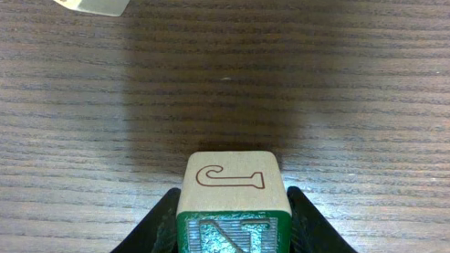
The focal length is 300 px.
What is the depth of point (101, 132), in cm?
10.4
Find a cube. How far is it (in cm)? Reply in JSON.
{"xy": [233, 205], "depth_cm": 7.5}
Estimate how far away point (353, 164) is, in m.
0.108
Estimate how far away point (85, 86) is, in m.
0.101
